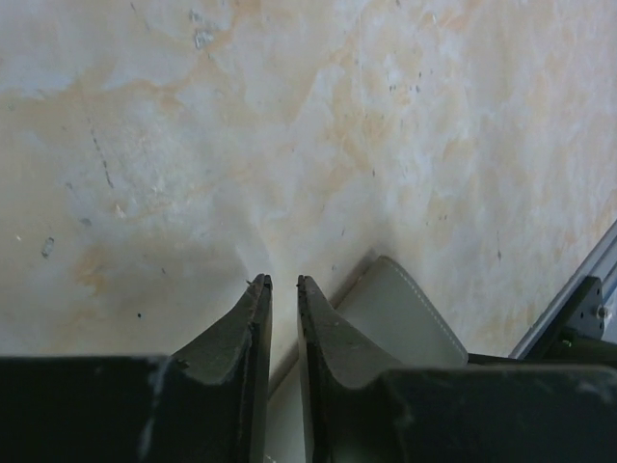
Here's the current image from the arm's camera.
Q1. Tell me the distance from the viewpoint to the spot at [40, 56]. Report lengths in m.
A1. 0.112 m

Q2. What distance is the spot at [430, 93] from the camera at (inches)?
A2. 9.0 in

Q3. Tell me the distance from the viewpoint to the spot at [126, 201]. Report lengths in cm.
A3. 13.2 cm

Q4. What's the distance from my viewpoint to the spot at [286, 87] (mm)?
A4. 168 mm

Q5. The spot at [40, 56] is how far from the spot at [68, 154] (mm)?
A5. 28 mm

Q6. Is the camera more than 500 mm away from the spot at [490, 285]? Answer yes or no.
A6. No

